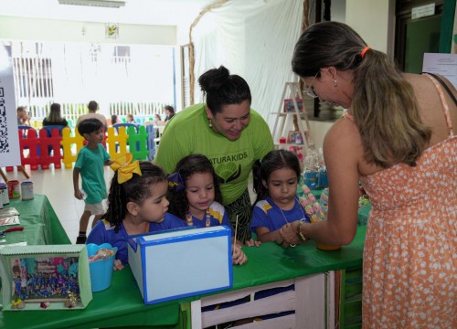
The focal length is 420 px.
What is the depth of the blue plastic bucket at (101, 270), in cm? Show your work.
Opposite edges: (94, 243), (100, 291)
Actual span ≈ 14.5 cm
Span in pixels = sqrt((100 - 94)^2 + (291 - 243)^2) = 48 px
Depth = focal length * actual span / span in pixels = 420 * 14.5 / 48 = 126.9 cm
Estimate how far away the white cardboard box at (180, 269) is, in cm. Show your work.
Opposite edges: (129, 268), (232, 251)
Actual span ≈ 29.8 cm
Span in pixels = sqrt((232 - 129)^2 + (268 - 251)^2) = 104 px
Depth = focal length * actual span / span in pixels = 420 * 29.8 / 104 = 120.3 cm
